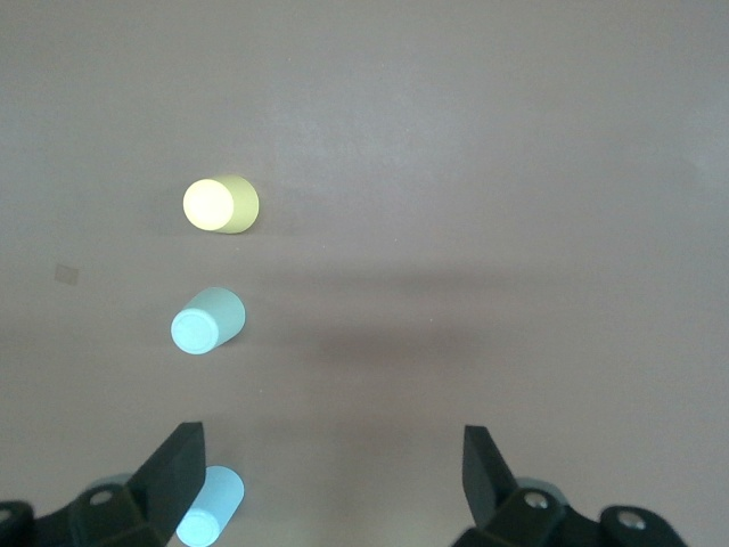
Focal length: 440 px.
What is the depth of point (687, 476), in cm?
62.9
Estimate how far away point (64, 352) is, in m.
0.60
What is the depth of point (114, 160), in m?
0.56
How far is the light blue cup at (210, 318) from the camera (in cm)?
56.6
